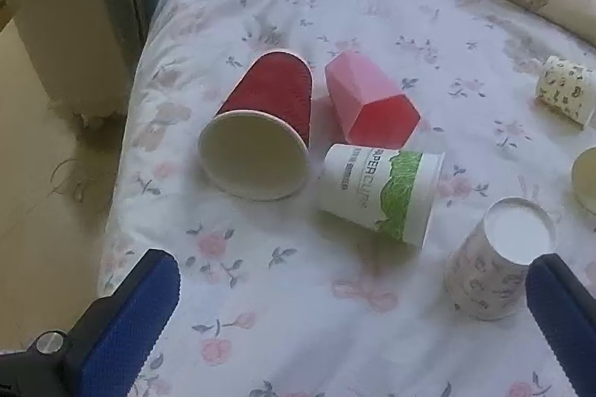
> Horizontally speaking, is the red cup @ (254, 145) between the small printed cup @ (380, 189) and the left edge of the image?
yes
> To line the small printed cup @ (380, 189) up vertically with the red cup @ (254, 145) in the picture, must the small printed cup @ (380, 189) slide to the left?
yes
